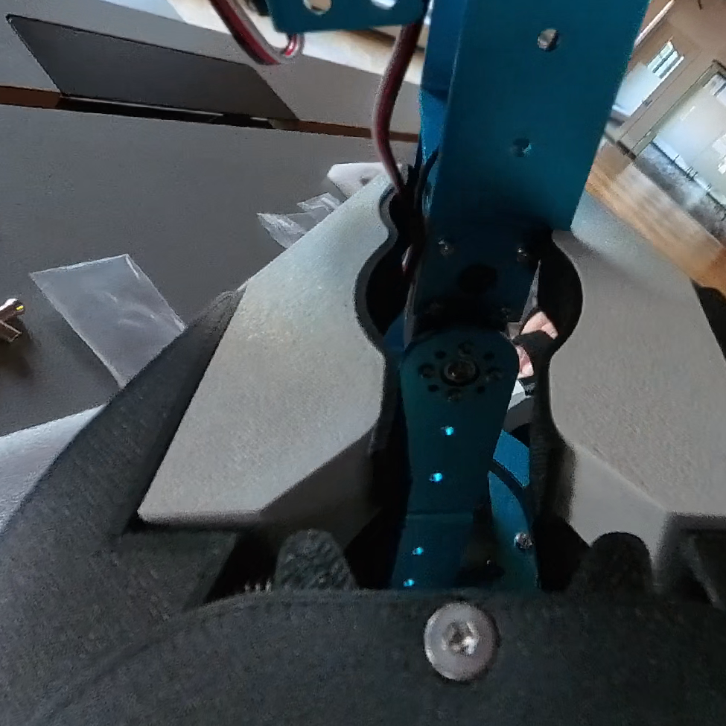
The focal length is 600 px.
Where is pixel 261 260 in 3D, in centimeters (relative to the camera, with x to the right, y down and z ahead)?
(-7.3, -7.9, 45.9)

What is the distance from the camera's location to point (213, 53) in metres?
0.636

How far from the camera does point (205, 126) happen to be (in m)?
0.534

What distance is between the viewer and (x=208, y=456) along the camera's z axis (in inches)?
3.09

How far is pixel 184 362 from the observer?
3.55 inches

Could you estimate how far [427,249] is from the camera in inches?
4.17

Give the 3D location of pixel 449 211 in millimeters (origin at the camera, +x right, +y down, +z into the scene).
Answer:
(15, -26, 99)

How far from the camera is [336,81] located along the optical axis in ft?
2.618

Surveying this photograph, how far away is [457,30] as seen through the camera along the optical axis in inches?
3.30

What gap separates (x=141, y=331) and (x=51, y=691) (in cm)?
31.7

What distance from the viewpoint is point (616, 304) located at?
0.282ft

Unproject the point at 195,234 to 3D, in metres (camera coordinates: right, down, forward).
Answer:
(-0.115, -0.094, 0.440)

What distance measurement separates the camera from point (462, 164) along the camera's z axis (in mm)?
91
